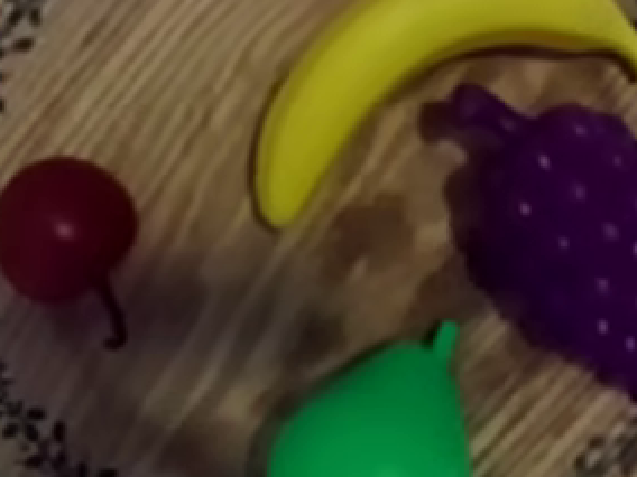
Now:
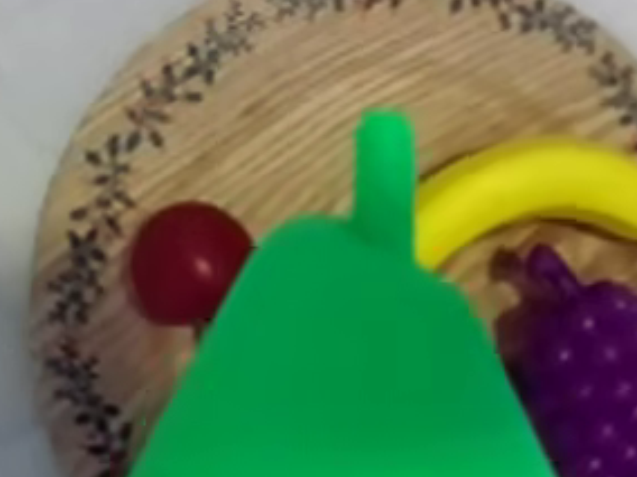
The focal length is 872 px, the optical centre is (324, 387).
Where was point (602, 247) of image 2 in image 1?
[552, 69]
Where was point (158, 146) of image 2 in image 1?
[0, 111]
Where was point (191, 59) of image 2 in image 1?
[11, 3]
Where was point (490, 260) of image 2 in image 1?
[418, 120]
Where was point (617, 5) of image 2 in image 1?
out of view
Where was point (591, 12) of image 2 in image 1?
out of view
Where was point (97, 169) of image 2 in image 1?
out of view
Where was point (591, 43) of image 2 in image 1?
out of view
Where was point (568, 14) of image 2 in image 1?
out of view
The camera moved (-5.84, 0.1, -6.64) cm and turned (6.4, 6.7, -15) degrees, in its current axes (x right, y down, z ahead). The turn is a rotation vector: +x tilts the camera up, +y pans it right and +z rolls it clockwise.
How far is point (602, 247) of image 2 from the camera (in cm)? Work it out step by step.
In image 1: (552, 69)
Lens distortion: too large to triangulate
Estimated depth ≈ 39.8 cm
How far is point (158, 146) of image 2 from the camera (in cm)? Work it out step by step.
In image 1: (0, 111)
Lens distortion: too large to triangulate
Estimated depth ≈ 37.0 cm
